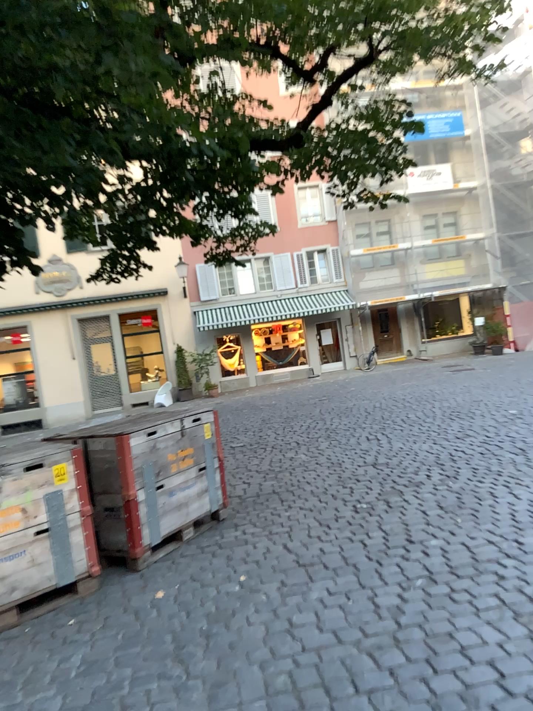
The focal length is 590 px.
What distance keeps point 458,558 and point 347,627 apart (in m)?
1.04

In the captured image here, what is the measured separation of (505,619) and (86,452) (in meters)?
2.85

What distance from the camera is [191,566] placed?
3947 mm

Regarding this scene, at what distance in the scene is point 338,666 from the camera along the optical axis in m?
2.53

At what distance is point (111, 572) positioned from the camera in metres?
4.04

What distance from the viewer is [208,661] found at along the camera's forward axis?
2.72 metres

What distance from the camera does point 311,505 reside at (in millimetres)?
4934

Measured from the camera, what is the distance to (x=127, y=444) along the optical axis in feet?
13.6

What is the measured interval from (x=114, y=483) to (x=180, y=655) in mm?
1580

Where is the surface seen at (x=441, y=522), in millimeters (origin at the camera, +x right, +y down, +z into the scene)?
(1257, 1244, 4180)

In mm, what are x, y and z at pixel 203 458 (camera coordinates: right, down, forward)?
(-529, 933, 4945)

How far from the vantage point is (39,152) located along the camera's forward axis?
4.05 meters

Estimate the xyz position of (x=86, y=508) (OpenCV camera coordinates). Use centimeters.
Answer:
(-117, 105, 382)

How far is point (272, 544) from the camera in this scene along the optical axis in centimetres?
418

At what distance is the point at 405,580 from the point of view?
3.33 m

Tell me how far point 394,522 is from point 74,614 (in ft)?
7.40
